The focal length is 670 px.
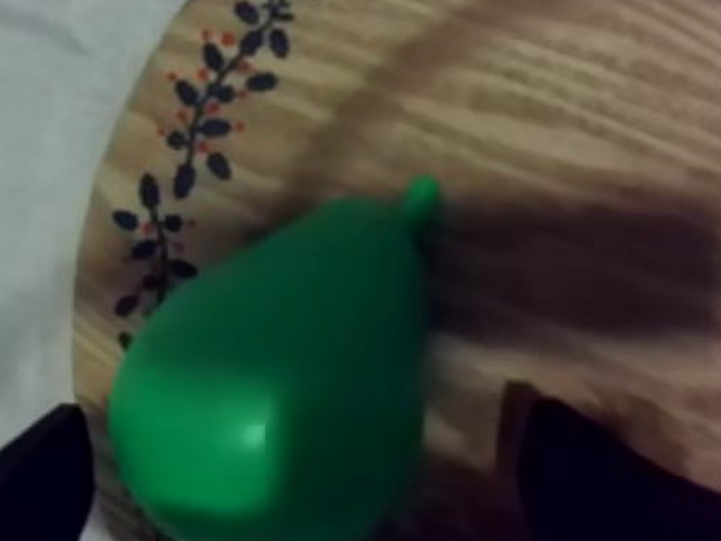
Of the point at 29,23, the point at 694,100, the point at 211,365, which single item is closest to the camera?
the point at 211,365

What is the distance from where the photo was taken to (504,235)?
173 millimetres

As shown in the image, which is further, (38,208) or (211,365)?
(38,208)

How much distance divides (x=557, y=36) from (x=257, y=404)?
0.12 meters

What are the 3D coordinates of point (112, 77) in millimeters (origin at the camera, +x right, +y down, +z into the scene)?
(-81, -64, 202)

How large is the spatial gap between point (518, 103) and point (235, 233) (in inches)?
3.32

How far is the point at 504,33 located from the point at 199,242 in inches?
3.98

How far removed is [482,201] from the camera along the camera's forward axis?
17.3 cm

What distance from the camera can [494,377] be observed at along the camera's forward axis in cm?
18.1

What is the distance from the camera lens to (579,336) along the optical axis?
174 mm

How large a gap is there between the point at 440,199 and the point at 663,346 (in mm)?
75

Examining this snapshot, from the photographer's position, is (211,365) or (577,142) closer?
(211,365)

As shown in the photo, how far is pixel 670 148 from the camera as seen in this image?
162 mm

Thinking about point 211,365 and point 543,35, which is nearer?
point 211,365

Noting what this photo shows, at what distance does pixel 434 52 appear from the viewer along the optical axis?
0.552ft

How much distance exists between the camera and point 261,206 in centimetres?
17.9

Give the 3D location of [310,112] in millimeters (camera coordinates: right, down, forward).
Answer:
(-13, -42, 174)

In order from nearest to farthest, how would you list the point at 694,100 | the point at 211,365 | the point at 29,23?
the point at 211,365 < the point at 694,100 < the point at 29,23

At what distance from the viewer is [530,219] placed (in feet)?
0.56

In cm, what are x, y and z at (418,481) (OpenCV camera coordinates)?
(1.8, 6.2, 18.7)

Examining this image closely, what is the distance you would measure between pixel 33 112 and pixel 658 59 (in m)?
0.20

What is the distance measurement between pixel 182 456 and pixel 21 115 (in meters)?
0.16

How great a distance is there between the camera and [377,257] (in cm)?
13.6
